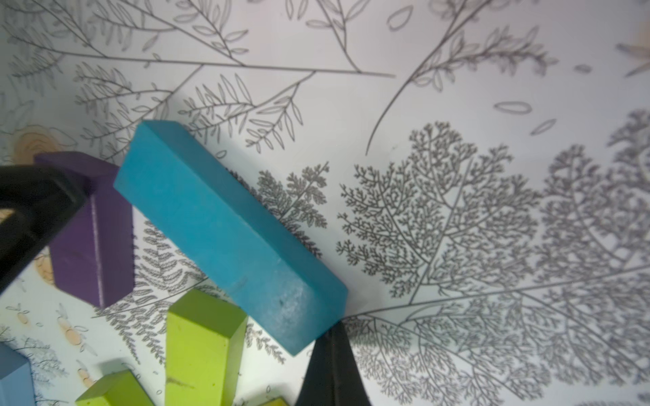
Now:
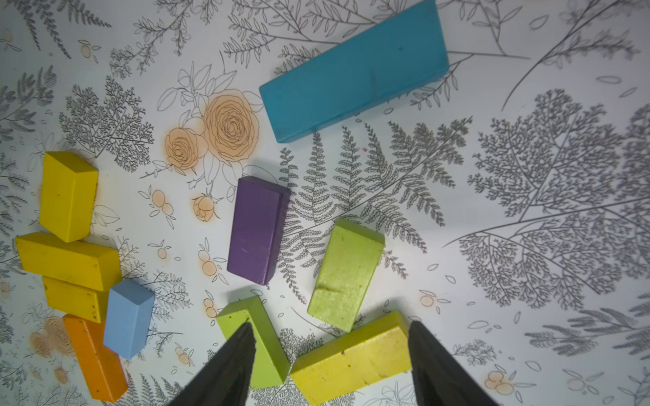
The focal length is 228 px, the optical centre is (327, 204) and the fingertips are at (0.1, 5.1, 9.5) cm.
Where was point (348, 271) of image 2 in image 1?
[196, 366]
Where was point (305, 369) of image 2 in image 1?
out of view
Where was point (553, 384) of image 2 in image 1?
out of view
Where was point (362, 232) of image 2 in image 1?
[203, 321]
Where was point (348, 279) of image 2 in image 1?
[198, 375]
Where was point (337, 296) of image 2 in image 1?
[191, 392]
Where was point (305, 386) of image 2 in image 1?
out of view
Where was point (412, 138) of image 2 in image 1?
[257, 191]
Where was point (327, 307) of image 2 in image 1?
[184, 402]
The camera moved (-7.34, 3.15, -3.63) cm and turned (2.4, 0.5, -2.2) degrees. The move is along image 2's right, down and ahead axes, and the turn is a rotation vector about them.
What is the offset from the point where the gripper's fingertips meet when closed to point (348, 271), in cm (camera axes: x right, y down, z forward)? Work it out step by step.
In image 1: (196, 366)
Lens distortion: small
Corrected for the turn = (196, 366) rotated by (-2.4, -0.5, 2.2) degrees = (183, 376)
Disparity in x = 183 − 348 = -165 px
Pixels from centre = 183 − 327 = -144 px
Depth = (focal length × move right − pixels from centre × move ahead) ÷ disparity = (228 × (-7.34) − (-144) × (-3.63)) ÷ (-165) = (-1673.52 − 522.72) ÷ (-165) = -2196.24 ÷ (-165) = 13.3 cm
Right of the camera ≈ 1.2 cm
Down from the camera ≈ 3.7 cm
Offset = (right, down, depth) − fingertips = (1.2, 3.7, 13.3) − (0.1, 5.1, 9.5) = (1.1, -1.4, 3.8) cm
If I closed now, would that point be between the fingertips? no
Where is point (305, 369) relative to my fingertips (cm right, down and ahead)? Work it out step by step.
In image 1: out of view, so can't triangulate
Depth by eye ≈ 15.8 cm
Right of the camera ≈ -1.6 cm
Down from the camera ≈ 10.7 cm
Offset = (right, down, depth) − fingertips = (-1.6, 10.7, 15.8) − (0.1, 5.1, 9.5) = (-1.7, 5.6, 6.3) cm
If I closed now, would that point be between the fingertips? no
